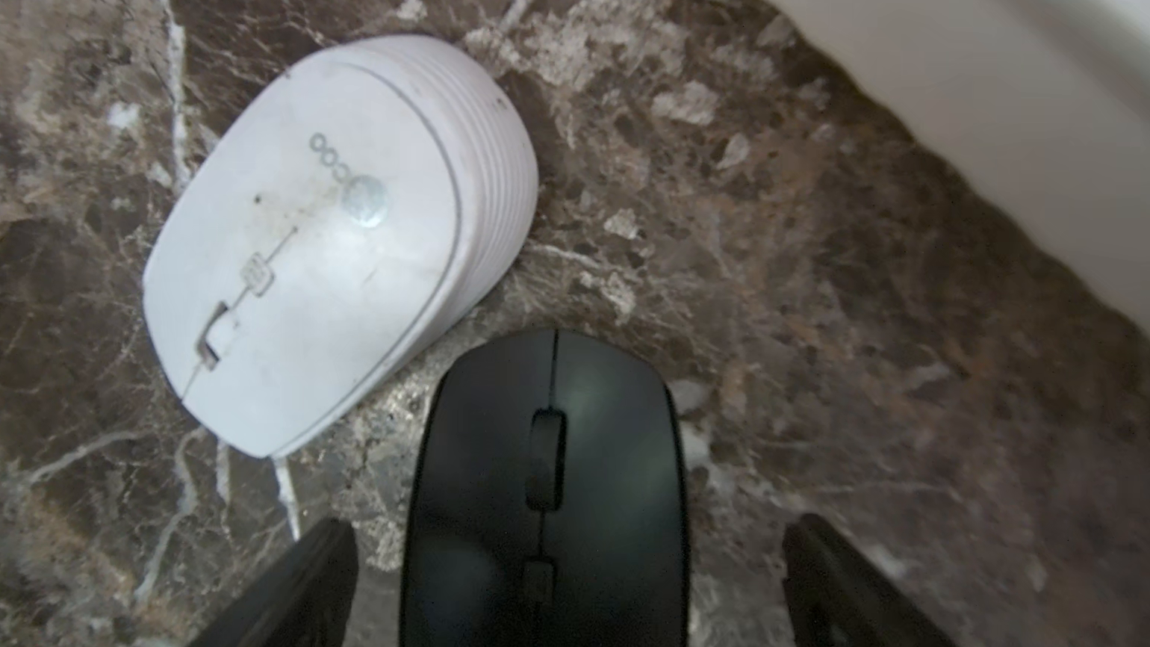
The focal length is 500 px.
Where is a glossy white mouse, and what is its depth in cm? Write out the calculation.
Location: (350, 220)
Endpoints: (236, 121), (425, 346)
Apparent size = sqrt((425 - 236)^2 + (346 - 121)^2) = 294 px
Physical size ≈ 5.8 cm
Depth = focal length * physical size / apparent size = 500 * 5.8 / 294 = 9.9 cm
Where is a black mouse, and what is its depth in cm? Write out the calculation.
Location: (544, 556)
Endpoints: (408, 519), (686, 519)
Apparent size = 686 - 408 = 278 px
Physical size ≈ 5.5 cm
Depth = focal length * physical size / apparent size = 500 * 5.5 / 278 = 9.9 cm
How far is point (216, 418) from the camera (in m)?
0.113
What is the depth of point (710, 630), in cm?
11.8
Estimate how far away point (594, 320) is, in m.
0.122
